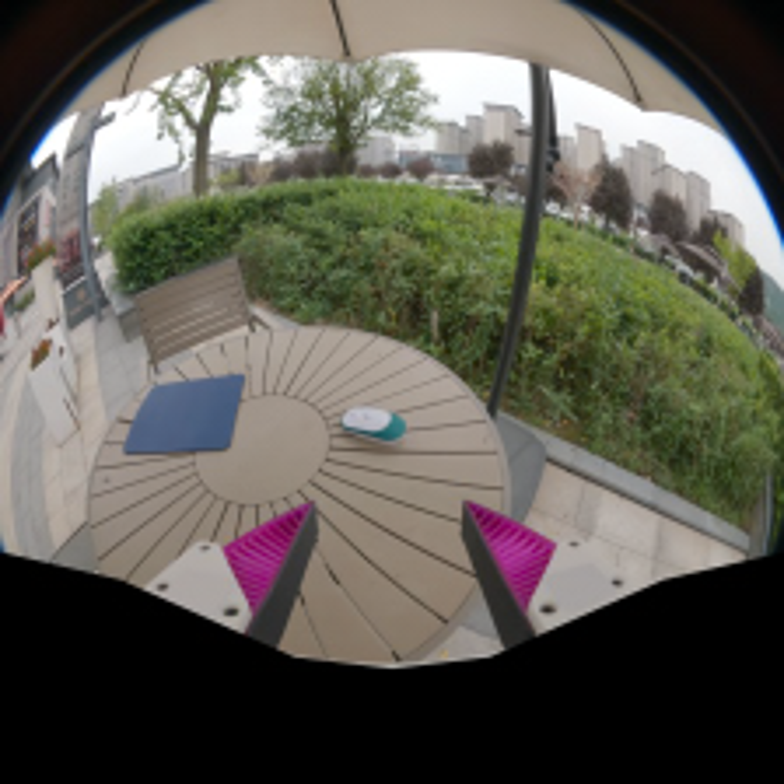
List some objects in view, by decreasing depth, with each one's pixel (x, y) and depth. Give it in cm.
1. brown wooden chair: [190, 309]; 96.5 cm
2. blue mouse pad: [197, 414]; 49.0 cm
3. white and teal mouse: [365, 421]; 47.9 cm

